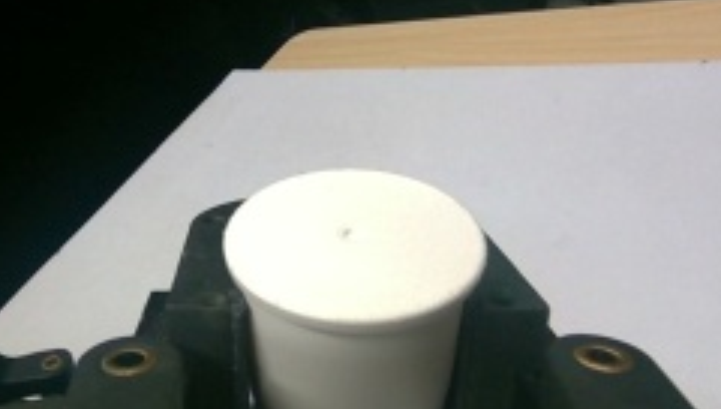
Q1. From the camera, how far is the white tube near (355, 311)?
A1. 0.074 metres.

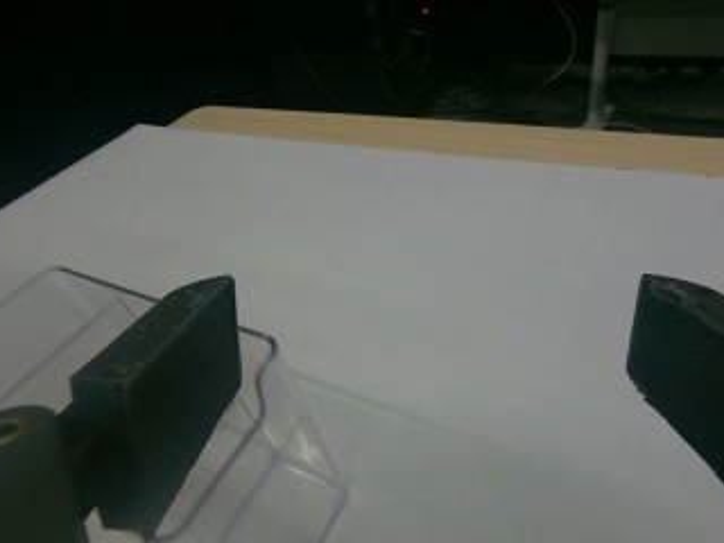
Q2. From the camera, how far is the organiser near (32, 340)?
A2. 0.349 metres.

